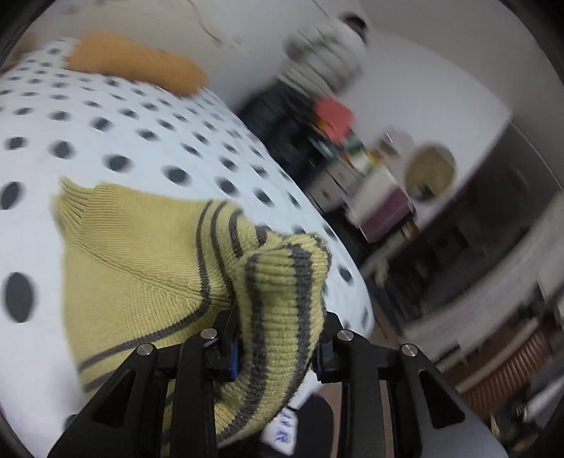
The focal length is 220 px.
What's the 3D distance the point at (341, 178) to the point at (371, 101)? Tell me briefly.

~0.97 m

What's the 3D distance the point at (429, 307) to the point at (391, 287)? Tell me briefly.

~0.47 m

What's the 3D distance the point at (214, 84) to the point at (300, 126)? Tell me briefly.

~0.90 m

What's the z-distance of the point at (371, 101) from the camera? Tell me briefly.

Somewhere near 1.68 m.

